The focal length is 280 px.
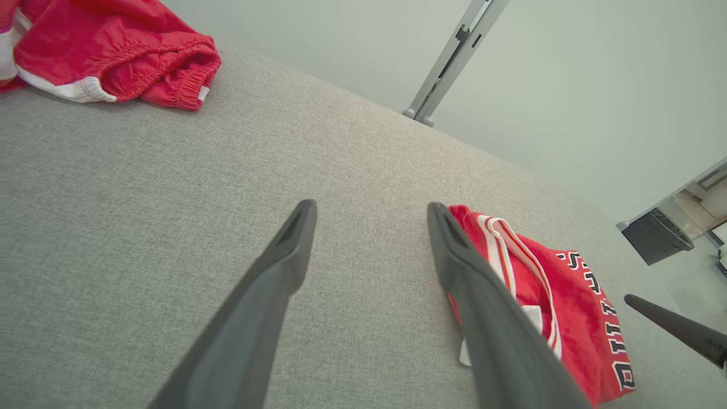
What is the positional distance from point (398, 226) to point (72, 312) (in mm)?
247

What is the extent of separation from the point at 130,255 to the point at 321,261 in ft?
0.427

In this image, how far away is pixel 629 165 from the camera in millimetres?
942

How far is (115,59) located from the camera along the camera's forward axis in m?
0.231

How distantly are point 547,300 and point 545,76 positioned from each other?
781 mm

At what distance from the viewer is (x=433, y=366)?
0.705 feet

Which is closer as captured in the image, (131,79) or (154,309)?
(154,309)

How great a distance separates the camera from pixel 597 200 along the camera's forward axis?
105.2 centimetres

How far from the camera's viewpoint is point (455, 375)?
21.8 centimetres

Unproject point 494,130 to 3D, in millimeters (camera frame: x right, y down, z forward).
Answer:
(433, -213, 908)

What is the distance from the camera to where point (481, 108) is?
86.1cm

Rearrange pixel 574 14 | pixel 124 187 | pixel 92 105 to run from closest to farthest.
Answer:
pixel 124 187
pixel 92 105
pixel 574 14

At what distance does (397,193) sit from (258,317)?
26.4cm

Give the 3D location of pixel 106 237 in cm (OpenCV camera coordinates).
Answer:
(-17.1, 2.8, 17.6)

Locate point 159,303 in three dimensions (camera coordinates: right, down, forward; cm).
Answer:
(-12.8, 6.8, 16.8)

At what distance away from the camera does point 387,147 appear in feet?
1.231

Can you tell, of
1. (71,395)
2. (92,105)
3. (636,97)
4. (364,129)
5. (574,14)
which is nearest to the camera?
(71,395)

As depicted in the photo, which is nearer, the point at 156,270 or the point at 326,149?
the point at 156,270

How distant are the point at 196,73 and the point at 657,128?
4.135ft

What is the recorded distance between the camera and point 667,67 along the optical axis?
73.7 centimetres

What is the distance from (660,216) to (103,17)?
1868 millimetres

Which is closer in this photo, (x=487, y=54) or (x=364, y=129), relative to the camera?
(x=364, y=129)

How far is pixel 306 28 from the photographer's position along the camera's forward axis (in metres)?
0.720
